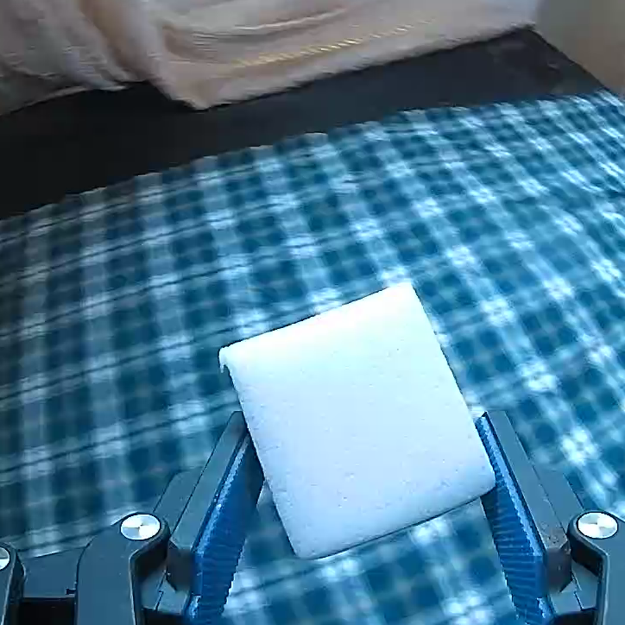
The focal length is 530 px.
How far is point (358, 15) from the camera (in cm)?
40.8
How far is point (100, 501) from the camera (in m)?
0.19
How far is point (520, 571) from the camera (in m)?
0.08
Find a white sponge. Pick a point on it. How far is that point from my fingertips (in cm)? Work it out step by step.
Where the fingertips would meet: pixel (372, 425), depth ≈ 13.1 cm
White sponge: pixel (362, 428), depth ≈ 10.4 cm
Forward = object depth - fingertip depth = 10.4 - 13.1 = -2.7 cm
Right of the fingertips ≈ -0.2 cm
Down from the fingertips ≈ -0.6 cm
Straight-line distance = √(forward² + right² + down²) = √((-2.7)² + (-0.2)² + (-0.6)²) = 2.8 cm
